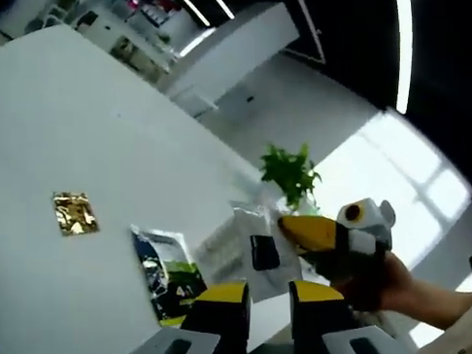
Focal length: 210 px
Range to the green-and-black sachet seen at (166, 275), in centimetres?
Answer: The camera is 26.3 centimetres from the green-and-black sachet seen at (166, 275).
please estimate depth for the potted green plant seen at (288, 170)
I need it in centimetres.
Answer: Close to 107.7 centimetres.
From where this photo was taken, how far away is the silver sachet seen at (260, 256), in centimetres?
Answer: It's about 12.4 centimetres away.
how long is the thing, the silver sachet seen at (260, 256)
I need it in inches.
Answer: around 2.6 inches
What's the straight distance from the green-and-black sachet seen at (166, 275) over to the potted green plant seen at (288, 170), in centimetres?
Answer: It comes to 89.3 centimetres.
